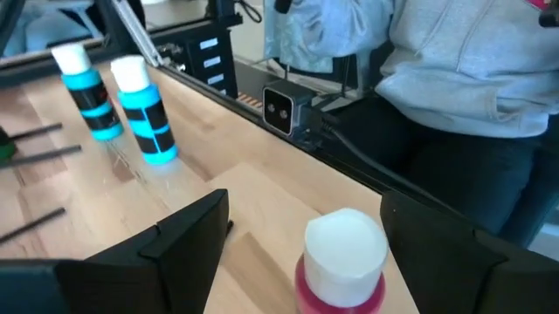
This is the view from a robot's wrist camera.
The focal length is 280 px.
Where along the depth axis is pixel (92, 178), counting from the camera, in inches?
10.6 inches
Where along the depth axis is pixel (290, 288), counting from the camera, in inches?
7.1 inches
Where along the depth axis is pixel (48, 191), counting from the camera, in inches?
10.2 inches
